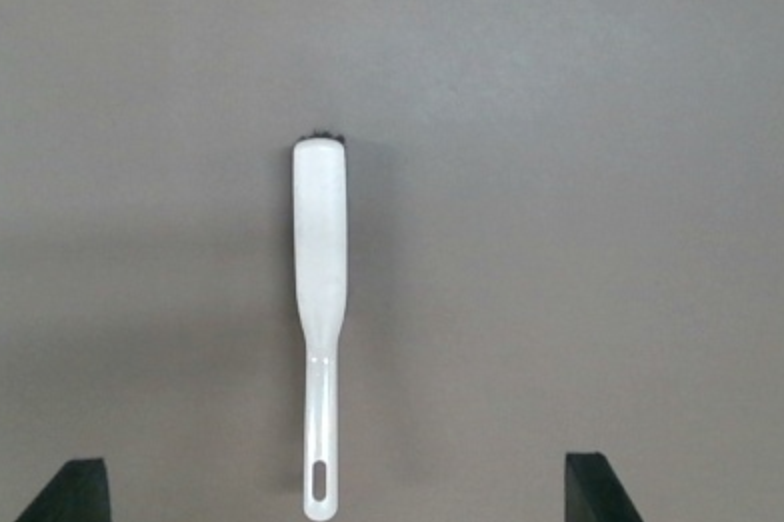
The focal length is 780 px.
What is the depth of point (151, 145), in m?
0.611
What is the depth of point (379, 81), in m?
0.611
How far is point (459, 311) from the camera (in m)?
0.632
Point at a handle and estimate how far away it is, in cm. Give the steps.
Position in the image: (319, 373)
Edges: (320, 358), (320, 520)
Span in the image = 520 - 358 = 162 px
Actual span ≈ 11.6 cm
Depth = focal length · actual span / span in the image = 780 · 11.6 / 162 = 55.9 cm
